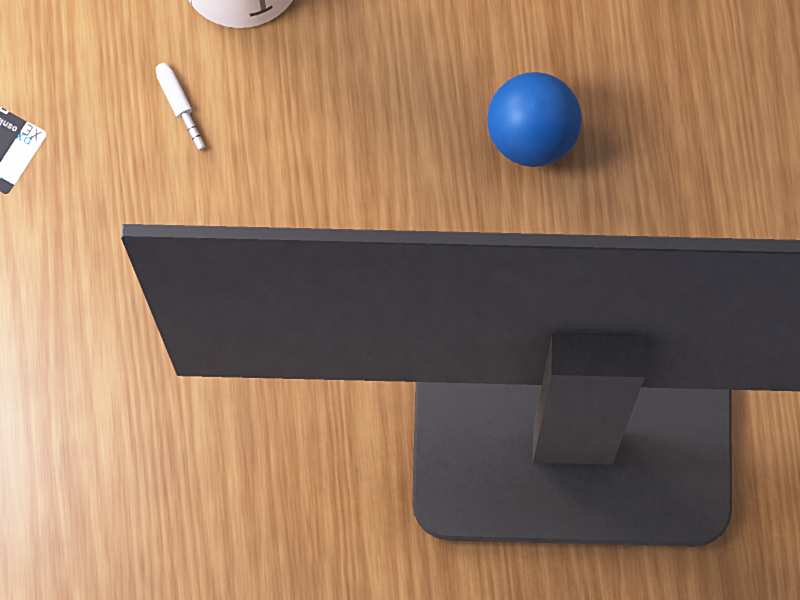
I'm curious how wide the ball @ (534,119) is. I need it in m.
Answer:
0.07m
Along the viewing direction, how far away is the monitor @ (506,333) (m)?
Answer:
1.55m
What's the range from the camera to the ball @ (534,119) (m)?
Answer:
1.81m
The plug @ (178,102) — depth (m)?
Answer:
1.87m
